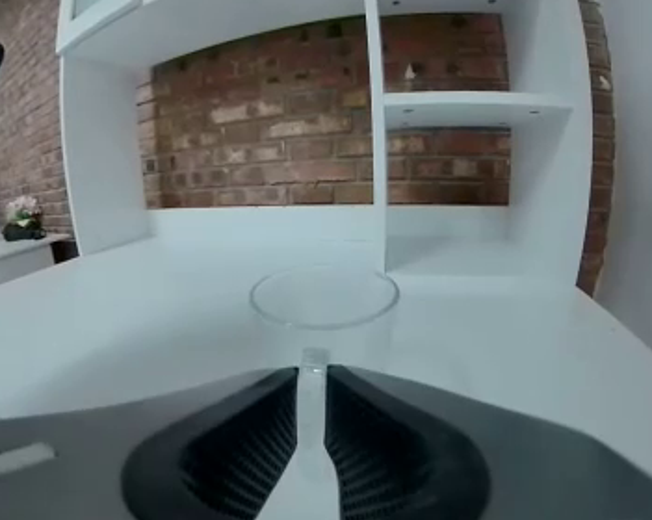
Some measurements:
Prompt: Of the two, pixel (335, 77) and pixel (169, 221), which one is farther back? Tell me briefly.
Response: Pixel (169, 221), I'd say.

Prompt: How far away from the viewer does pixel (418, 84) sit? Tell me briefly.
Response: Approximately 0.554 m.

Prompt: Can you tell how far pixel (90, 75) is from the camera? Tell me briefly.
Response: It's about 0.488 m away.

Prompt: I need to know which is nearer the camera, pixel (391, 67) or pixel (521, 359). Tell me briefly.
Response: pixel (521, 359)

